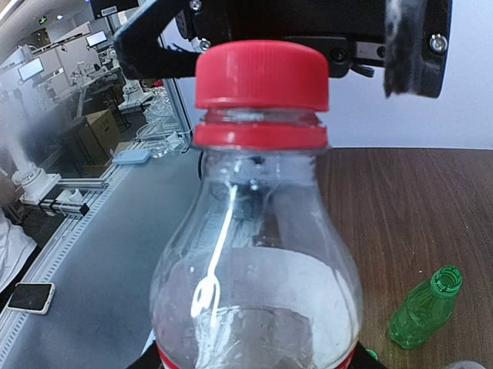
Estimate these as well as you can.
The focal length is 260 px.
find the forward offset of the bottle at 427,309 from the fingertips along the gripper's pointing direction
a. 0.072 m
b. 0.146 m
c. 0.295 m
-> a.
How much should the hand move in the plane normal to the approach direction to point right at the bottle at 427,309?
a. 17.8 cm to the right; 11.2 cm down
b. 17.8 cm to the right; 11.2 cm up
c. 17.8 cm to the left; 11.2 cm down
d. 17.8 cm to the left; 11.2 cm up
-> a.
